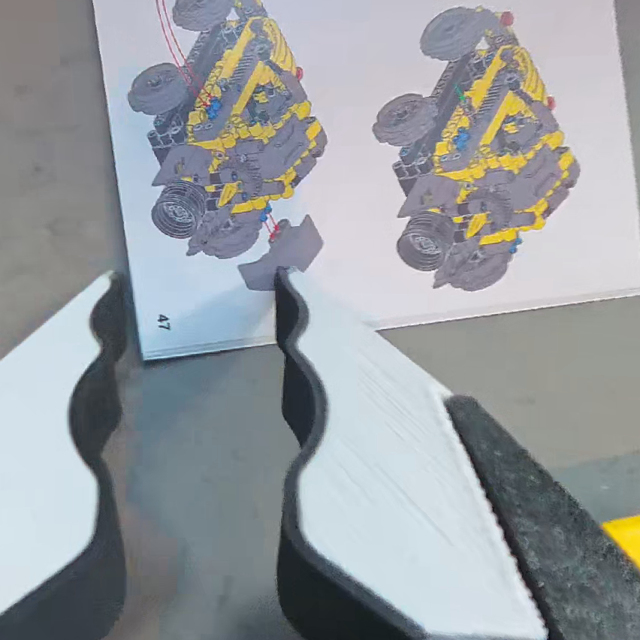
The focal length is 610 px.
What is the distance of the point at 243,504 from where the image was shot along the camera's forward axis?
0.505 feet

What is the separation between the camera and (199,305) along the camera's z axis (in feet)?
0.499

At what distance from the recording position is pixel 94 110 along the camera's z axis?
0.485 feet

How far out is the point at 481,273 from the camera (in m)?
0.164

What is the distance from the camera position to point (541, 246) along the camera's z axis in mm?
166

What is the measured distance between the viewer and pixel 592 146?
16.8 centimetres
